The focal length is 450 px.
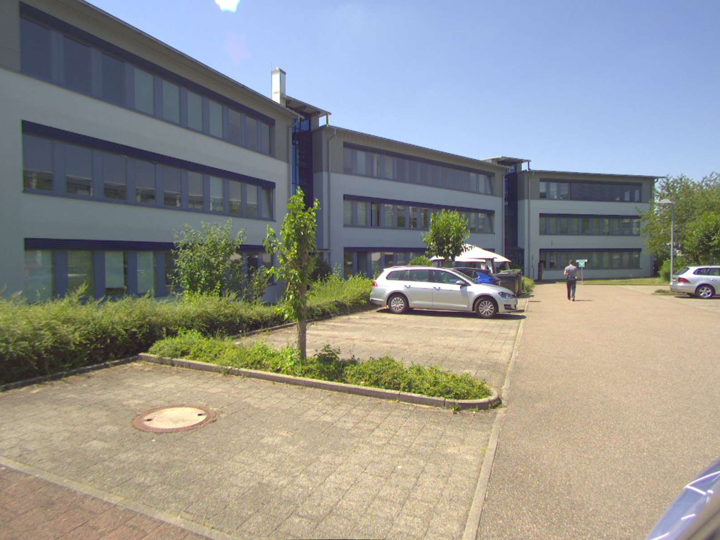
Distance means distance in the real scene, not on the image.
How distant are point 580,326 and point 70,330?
10.6 m

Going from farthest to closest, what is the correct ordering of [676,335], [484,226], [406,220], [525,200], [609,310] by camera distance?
[525,200] > [484,226] > [406,220] > [609,310] > [676,335]

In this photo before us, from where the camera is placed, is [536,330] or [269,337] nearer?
[269,337]

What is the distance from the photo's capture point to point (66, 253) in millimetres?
13488

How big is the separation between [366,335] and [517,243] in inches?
1434

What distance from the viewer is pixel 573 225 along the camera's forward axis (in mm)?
43424

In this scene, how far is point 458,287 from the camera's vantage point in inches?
526

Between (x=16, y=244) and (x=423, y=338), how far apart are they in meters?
11.4

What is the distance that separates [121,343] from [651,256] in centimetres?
5148

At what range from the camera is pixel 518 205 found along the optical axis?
140 ft

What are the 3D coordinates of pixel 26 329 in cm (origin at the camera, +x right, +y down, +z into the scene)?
(-409, 70, 532)

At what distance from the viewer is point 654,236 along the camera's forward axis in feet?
122

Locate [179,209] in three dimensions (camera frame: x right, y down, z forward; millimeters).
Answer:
(-7141, -2328, 17374)

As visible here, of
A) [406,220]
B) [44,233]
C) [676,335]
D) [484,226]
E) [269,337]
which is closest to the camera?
[269,337]

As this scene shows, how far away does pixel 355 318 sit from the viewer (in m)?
12.2

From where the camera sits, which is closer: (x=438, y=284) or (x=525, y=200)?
(x=438, y=284)

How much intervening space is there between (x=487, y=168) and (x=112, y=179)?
31921mm

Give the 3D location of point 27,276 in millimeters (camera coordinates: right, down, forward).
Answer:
(-9634, 196, 12563)

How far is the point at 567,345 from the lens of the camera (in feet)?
27.6

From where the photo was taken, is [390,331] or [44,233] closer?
[390,331]

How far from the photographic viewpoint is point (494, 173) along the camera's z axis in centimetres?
3944

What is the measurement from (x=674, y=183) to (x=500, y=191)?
13.0 meters

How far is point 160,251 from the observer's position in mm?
16713
